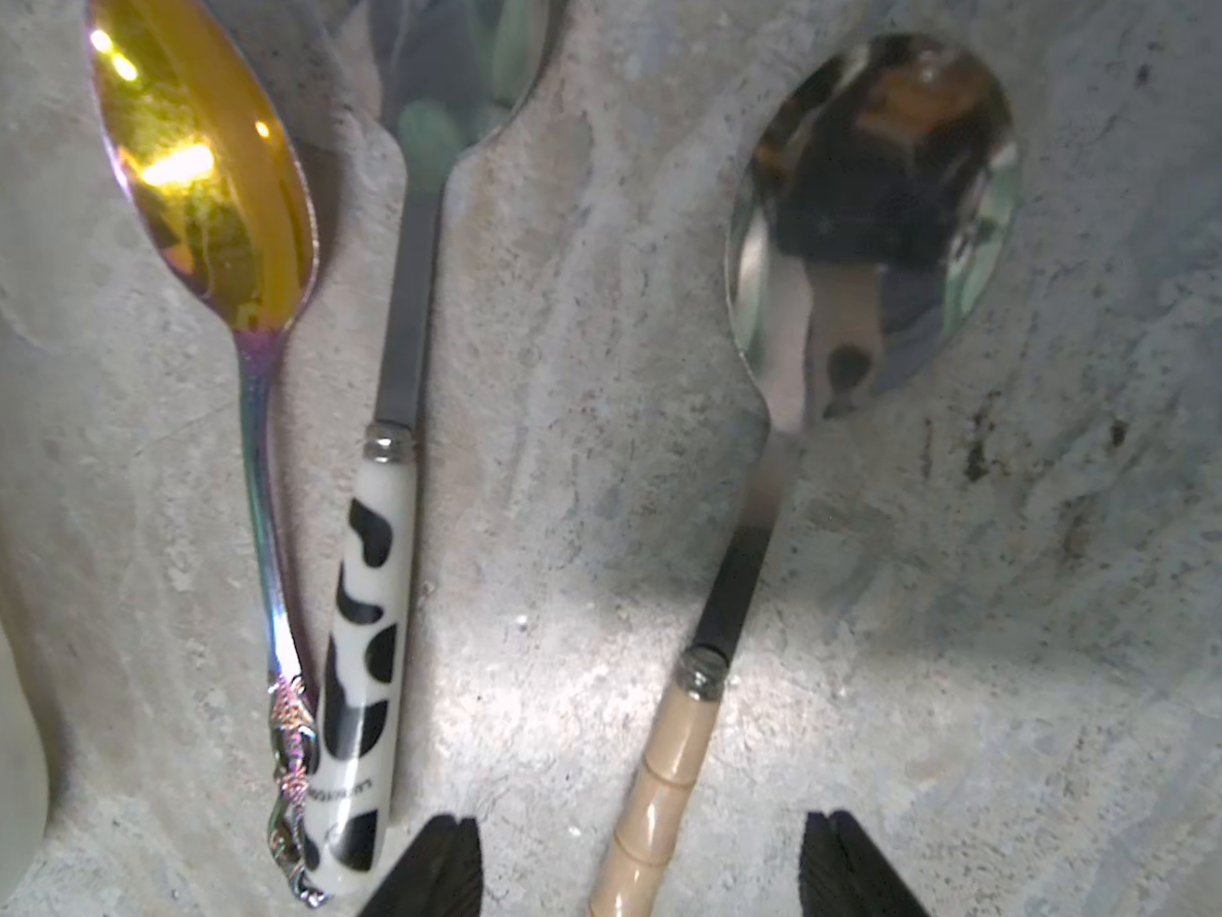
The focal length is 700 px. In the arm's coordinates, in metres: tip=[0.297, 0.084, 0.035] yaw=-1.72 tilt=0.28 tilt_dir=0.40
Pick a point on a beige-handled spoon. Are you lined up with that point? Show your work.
Beige-handled spoon: pixel (665, 787)
Going straight down, the gripper lands at: (643, 742)
Gap right in the picture ≈ 0.004 m
Gap up in the picture ≈ -0.007 m
Picture right, in the arm's axes = (cos(yaw), sin(yaw)) = (cos(-1.72), sin(-1.72)) = (-0.149, -0.989)
Picture up, in the arm's axes = (-sin(yaw), cos(yaw)) = (0.989, -0.149)
Move = gap right × picture right + gap up × picture up = 0.004 × (-0.149, -0.989) + (-0.007) × (0.989, -0.149) = (-0.008, -0.003) m
Goal = tip + move = (0.297, 0.084) + (-0.008, -0.003) = (0.289, 0.081) m
Distance to move = √((-0.008)² + (-0.003)²) = 0.009 m
Lined up (within 0.02 m)? 0.009 < 0.02, so yes
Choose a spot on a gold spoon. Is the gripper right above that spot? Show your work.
Gold spoon: pixel (202, 154)
Going straight down, the gripper lands at: (643, 742)
Gap right in the picture ≈ -0.064 m
Gap up in the picture ≈ 0.088 m
Picture right, in the arm's axes = (cos(yaw), sin(yaw)) = (cos(-1.72), sin(-1.72)) = (-0.149, -0.989)
Picture up, in the arm's axes = (-sin(yaw), cos(yaw)) = (0.989, -0.149)
Move = gap right × picture right + gap up × picture up = -0.064 × (-0.149, -0.989) + 0.088 × (0.989, -0.149) = (0.097, 0.050) m
Goal = tip + move = (0.297, 0.084) + (0.097, 0.050) = (0.394, 0.134) m
Distance to move = √(0.097² + 0.050²) = 0.109 m
Lined up (within 0.02 m)? 0.109 ≥ 0.02, so no
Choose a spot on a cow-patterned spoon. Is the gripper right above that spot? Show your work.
Cow-patterned spoon: pixel (367, 596)
Going straight down, the gripper lands at: (643, 742)
Gap right in the picture ≈ -0.048 m
Gap up in the picture ≈ 0.022 m
Picture right, in the arm's axes = (cos(yaw), sin(yaw)) = (cos(-1.72), sin(-1.72)) = (-0.149, -0.989)
Picture up, in the arm's axes = (-sin(yaw), cos(yaw)) = (0.989, -0.149)
Move = gap right × picture right + gap up × picture up = -0.048 × (-0.149, -0.989) + 0.022 × (0.989, -0.149) = (0.029, 0.044) m
Goal = tip + move = (0.297, 0.084) + (0.029, 0.044) = (0.326, 0.128) m
Distance to move = √(0.029² + 0.044²) = 0.053 m
Lined up (within 0.02 m)? 0.053 ≥ 0.02, so no
